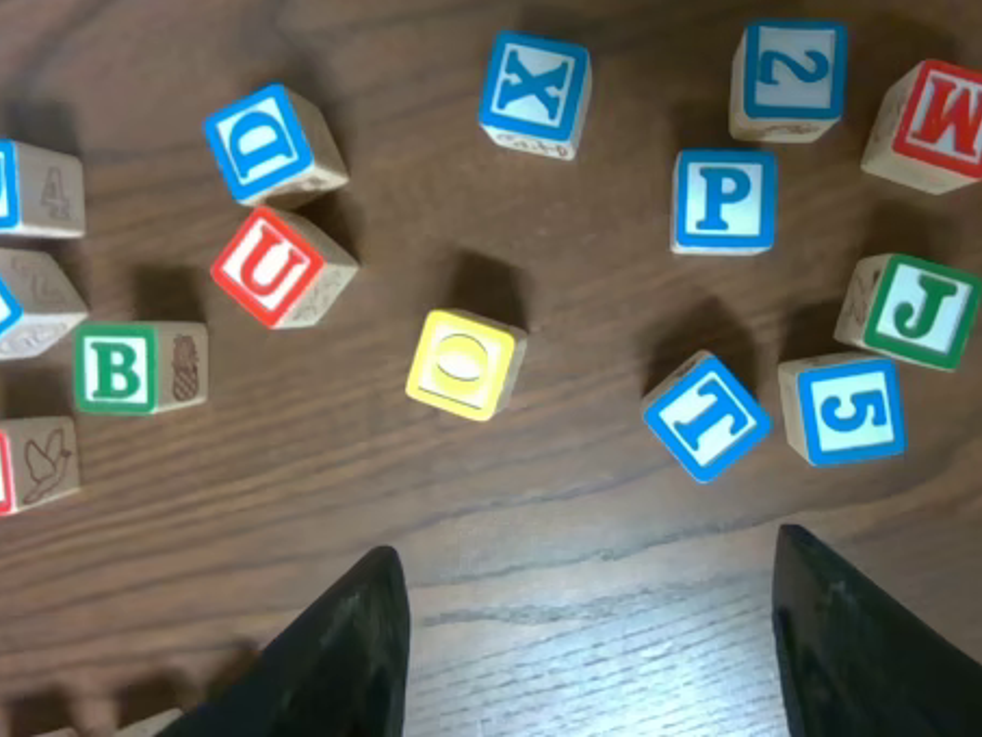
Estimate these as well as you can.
<question>Panning a tight window horizontally from the yellow-faced cube seen at (471, 350) toward the green-lettered cube seen at (909, 313): is that a pan to the left or right?
A. right B. left</question>
<answer>A. right</answer>
<question>If a vertical crop line were drawn between the block seen at (948, 107) and the yellow-faced cube seen at (471, 350), which side, right or left, should you keep to retain the yellow-faced cube seen at (471, 350)?
A. left B. right</question>
<answer>A. left</answer>
<question>If the block seen at (948, 107) slid a bit rightward in the camera's view, would the room between it and the gripper become smaller or larger?
A. larger B. smaller</question>
<answer>A. larger</answer>
<question>If the gripper shifted slightly left, as seen from its camera, would its distance to the green-lettered cube seen at (909, 313) become smaller or larger?
A. larger B. smaller</question>
<answer>A. larger</answer>
